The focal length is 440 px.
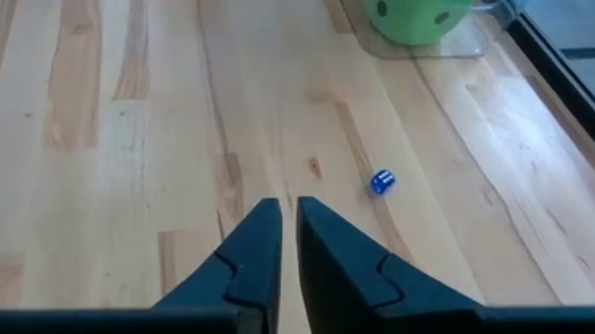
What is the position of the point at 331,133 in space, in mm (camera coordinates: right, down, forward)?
(28, -30, 387)

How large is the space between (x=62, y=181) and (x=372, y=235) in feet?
0.770

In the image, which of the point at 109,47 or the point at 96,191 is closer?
the point at 96,191

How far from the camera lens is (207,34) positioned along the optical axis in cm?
43.5

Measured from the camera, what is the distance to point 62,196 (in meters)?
0.304

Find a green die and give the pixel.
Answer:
(418,2)

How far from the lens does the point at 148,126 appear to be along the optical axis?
35.4 centimetres

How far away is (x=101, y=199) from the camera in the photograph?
0.310 meters

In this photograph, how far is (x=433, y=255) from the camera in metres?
0.335

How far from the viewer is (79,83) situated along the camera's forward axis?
0.368 m

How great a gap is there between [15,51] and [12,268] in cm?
21.7

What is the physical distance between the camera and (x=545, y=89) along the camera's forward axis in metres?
0.474

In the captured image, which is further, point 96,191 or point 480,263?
point 480,263

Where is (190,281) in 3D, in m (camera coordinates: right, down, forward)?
(-0.016, 0.017, 0.065)

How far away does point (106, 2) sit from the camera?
0.438 metres

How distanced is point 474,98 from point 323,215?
1.301ft

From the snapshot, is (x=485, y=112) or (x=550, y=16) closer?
(x=485, y=112)

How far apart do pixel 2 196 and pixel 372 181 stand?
0.911 feet
